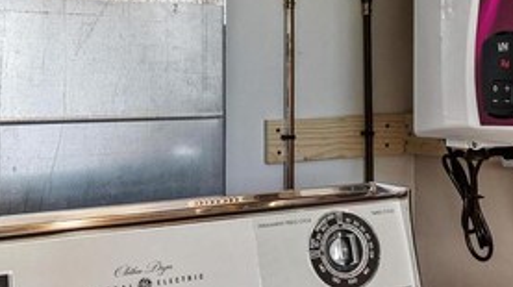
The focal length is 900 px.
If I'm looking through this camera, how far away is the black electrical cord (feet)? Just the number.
4.3
